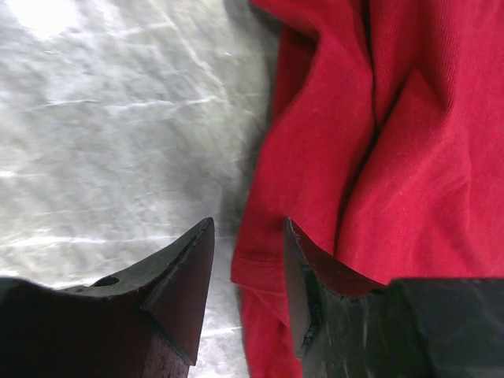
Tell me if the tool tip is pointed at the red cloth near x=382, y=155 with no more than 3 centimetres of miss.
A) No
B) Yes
A
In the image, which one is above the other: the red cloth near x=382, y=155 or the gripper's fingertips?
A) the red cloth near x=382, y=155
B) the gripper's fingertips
A
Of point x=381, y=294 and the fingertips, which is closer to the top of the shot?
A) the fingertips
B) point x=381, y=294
A
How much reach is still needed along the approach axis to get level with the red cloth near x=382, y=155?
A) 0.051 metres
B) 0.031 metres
B
